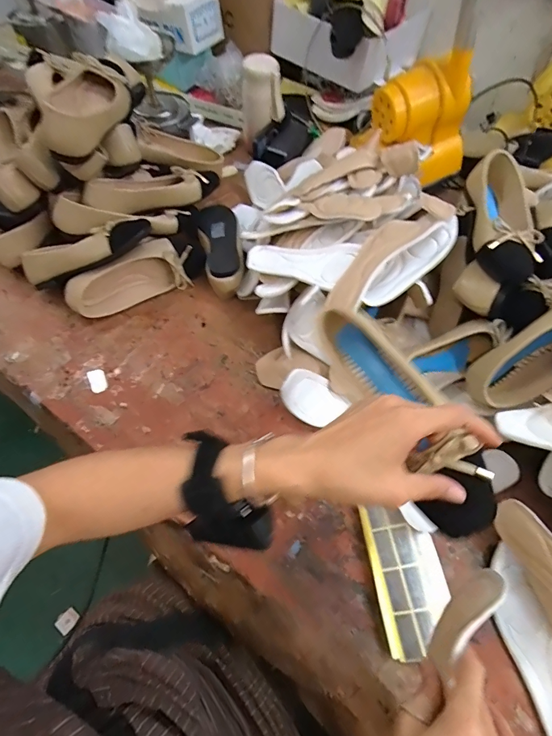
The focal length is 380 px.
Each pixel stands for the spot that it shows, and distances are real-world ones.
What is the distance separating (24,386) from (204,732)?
47.4 centimetres

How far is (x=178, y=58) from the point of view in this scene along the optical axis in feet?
3.034

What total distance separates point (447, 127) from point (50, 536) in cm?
90.0

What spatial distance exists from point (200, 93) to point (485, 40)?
67.7 cm

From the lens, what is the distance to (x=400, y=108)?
2.343 ft

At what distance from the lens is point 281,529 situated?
0.469m

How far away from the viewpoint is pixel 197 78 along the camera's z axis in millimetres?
989

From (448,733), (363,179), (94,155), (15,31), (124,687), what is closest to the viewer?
(448,733)

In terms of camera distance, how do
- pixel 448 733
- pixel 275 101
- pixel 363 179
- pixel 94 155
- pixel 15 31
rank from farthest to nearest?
pixel 15 31 → pixel 275 101 → pixel 363 179 → pixel 94 155 → pixel 448 733

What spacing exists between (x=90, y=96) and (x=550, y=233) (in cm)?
71.8

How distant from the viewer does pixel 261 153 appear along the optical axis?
80.6 centimetres

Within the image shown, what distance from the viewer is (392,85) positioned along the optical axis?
27.70 inches

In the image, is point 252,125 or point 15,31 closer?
point 252,125

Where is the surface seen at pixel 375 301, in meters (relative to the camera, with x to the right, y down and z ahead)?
(0.119, -0.079, 0.454)

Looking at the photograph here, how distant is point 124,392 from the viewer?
55.6cm

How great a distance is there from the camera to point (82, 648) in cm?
40.9

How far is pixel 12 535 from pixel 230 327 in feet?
1.390

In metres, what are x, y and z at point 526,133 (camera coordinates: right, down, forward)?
(0.511, -0.479, 0.778)

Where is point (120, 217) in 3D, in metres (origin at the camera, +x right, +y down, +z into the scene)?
(-0.241, -0.234, 0.590)

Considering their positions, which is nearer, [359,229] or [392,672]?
[392,672]

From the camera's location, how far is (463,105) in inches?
27.65

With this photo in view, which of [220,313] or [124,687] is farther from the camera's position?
[220,313]

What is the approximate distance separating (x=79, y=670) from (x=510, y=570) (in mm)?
476
